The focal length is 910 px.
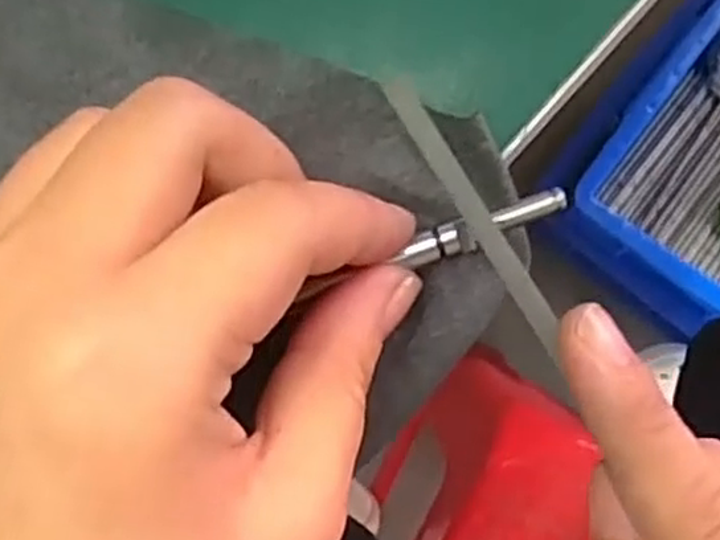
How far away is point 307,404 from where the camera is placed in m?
0.162

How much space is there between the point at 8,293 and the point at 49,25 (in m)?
0.091

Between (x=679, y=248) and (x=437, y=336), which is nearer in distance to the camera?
(x=437, y=336)

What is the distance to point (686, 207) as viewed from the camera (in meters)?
0.776

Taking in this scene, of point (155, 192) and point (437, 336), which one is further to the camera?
point (437, 336)

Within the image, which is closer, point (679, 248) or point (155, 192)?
point (155, 192)

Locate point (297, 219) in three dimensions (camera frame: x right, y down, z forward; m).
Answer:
(-0.010, -0.008, 0.146)

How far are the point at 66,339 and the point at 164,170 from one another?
0.034 metres

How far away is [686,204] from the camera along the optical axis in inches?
30.55

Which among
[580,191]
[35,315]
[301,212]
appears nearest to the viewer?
[35,315]

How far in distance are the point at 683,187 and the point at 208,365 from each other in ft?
2.353

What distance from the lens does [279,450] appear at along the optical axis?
0.513 feet

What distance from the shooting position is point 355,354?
16.8 centimetres

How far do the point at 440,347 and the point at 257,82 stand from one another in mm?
69

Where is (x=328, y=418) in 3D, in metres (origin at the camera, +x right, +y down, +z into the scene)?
(-0.006, 0.026, 0.162)

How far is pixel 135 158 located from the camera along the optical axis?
14.2 cm

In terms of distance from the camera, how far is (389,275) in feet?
0.581

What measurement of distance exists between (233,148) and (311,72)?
1.81 inches

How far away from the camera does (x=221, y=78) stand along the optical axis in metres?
0.196

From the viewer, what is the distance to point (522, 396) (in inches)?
27.18

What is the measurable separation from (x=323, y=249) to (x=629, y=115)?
0.649m

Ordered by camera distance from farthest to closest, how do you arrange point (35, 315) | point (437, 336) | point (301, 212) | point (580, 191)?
point (580, 191), point (437, 336), point (301, 212), point (35, 315)

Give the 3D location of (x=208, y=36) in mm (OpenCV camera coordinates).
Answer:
(-33, -51, 200)
